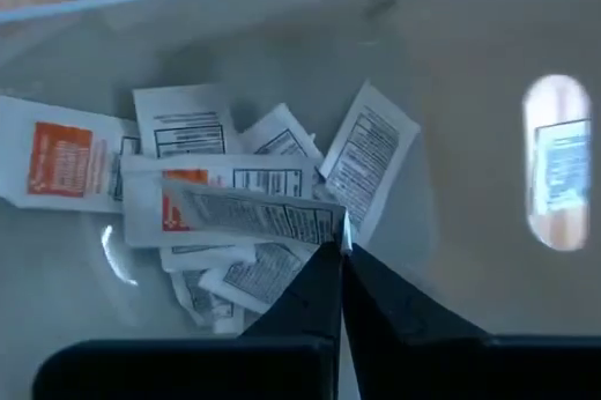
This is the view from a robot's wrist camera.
In the picture, would the white packet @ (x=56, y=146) be moved right or left to get to the plain white wrapper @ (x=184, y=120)?
[a] right
[b] left
=> [a] right
Given a 46 mm finger opening, is the plain white wrapper narrow enough?
[a] No
[b] Yes
=> [b] Yes
